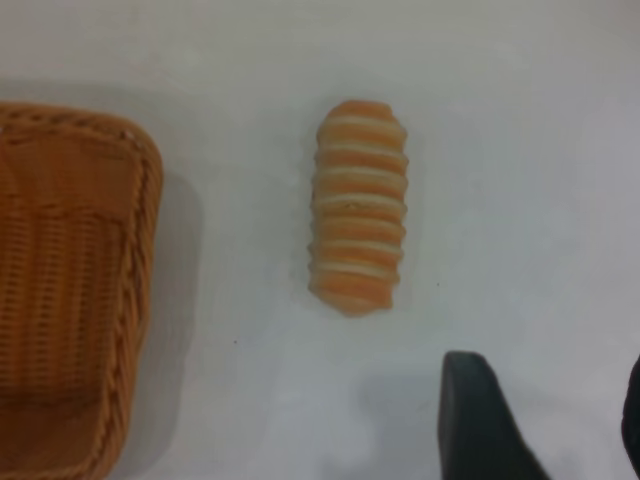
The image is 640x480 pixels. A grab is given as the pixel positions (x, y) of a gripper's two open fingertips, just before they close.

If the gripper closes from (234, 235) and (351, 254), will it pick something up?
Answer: No

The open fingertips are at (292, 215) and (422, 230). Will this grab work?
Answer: Yes

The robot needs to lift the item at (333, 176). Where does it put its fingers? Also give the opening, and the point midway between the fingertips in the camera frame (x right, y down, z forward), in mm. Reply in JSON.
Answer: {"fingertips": [[295, 205], [419, 212]], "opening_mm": 86, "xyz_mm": [30, -25, 422]}

